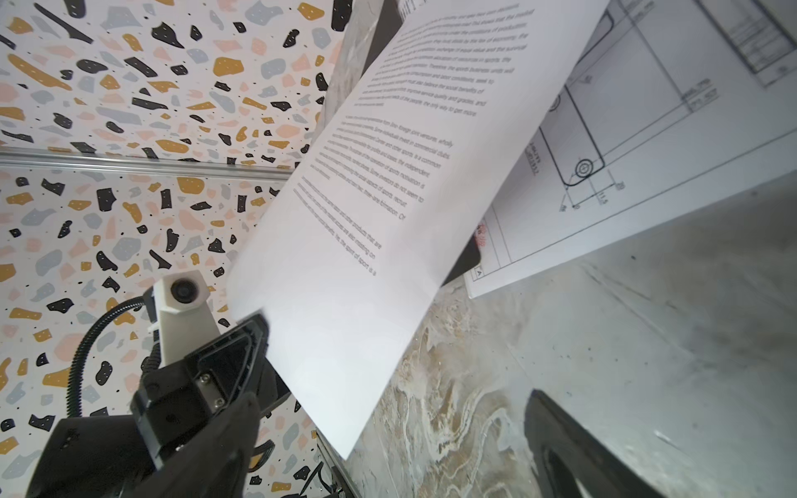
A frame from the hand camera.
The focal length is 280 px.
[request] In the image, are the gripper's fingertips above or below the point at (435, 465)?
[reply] above
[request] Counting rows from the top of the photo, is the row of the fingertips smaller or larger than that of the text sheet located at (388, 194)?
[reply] larger
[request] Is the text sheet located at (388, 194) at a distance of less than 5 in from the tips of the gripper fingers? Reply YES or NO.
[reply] YES
